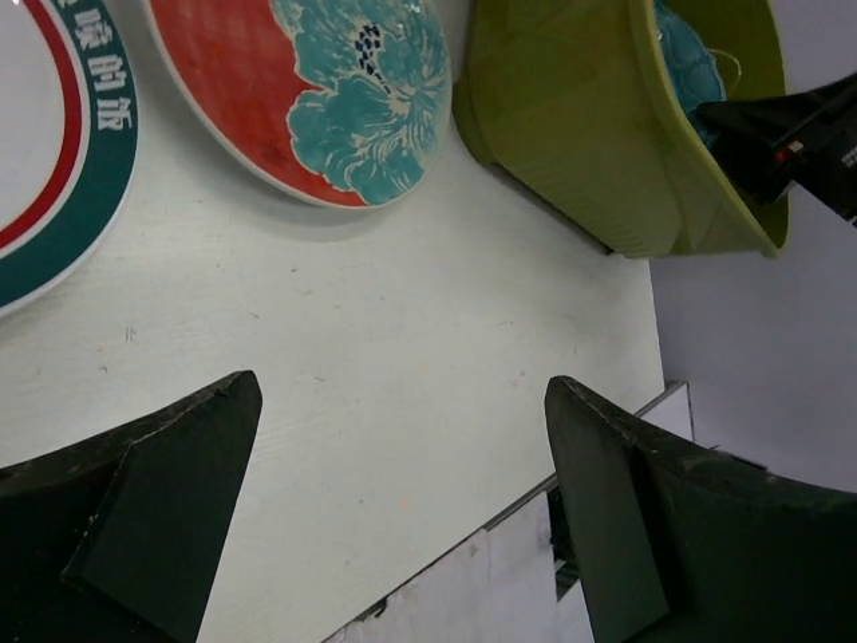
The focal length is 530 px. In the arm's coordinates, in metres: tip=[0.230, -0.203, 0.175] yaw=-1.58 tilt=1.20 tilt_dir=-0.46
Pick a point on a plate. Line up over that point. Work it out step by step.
Plate: pixel (326, 94)
Going straight down, the gripper lands at: (164, 384)
Error right in the picture ≈ 0.080 m
Error up in the picture ≈ 0.178 m
Picture right, in the arm's axes = (cos(yaw), sin(yaw)) = (cos(-1.58), sin(-1.58)) = (-0.009, -1.000)
Picture up, in the arm's axes = (-sin(yaw), cos(yaw)) = (1.000, -0.009)
Move = error right × picture right + error up × picture up = 0.080 × (-0.009, -1.000) + 0.178 × (1.000, -0.009) = (0.177, -0.082) m
Target = tip + move = (0.230, -0.203) + (0.177, -0.082) = (0.407, -0.285) m
Length of the move = √(0.177² + (-0.082)²) = 0.195 m
Lined up to begin with (within 0.02 m)? 0.195 ≥ 0.02, so no
